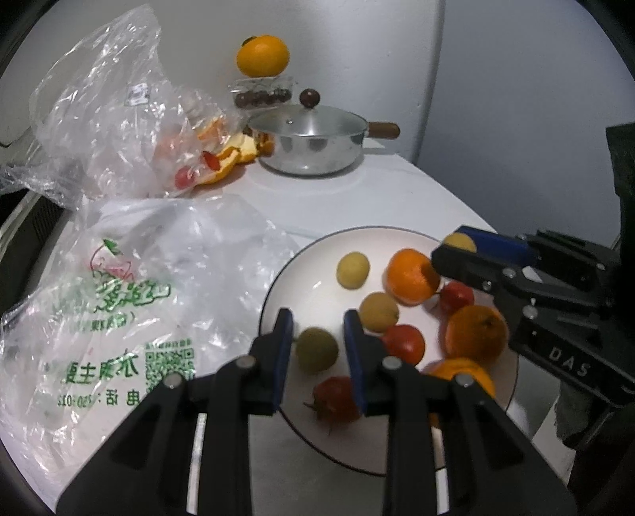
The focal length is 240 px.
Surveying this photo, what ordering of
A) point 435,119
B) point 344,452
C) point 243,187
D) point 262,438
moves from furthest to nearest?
point 435,119
point 243,187
point 262,438
point 344,452

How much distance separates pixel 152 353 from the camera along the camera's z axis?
0.443 feet

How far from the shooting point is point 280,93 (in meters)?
0.369

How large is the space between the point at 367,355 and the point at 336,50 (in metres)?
0.639

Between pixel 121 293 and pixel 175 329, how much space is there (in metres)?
0.075

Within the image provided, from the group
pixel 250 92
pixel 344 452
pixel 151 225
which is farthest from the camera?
pixel 250 92

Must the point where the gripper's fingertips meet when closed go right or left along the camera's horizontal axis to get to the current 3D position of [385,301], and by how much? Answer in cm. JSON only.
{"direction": "right", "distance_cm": 4.3}

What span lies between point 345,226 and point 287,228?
57mm

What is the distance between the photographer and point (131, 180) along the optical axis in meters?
0.196

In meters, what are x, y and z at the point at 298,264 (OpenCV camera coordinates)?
(-0.011, 0.005, 0.161)

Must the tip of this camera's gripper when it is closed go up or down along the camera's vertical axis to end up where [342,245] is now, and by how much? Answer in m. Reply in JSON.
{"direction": "up", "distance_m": 0.043}

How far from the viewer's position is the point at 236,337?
148 mm

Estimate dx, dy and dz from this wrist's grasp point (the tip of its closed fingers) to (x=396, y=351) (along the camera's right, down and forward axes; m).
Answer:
(0.045, 0.018, -0.009)

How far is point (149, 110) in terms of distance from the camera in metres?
0.191

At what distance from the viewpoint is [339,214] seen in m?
0.252

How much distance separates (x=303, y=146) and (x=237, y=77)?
12.81 inches

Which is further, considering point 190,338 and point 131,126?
point 131,126

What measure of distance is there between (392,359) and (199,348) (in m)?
0.128

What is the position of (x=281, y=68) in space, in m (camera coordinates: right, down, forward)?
(-0.061, -0.335, 0.334)

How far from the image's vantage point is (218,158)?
0.289 m

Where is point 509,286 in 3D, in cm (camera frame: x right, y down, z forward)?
(8.5, 1.3, 8.1)

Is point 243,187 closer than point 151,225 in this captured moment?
No

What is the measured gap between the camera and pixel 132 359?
0.129 meters

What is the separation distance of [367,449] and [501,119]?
0.509m

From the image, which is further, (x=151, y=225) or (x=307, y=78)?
(x=307, y=78)

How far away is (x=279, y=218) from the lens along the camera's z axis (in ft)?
0.789

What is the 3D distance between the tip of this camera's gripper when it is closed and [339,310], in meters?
0.036
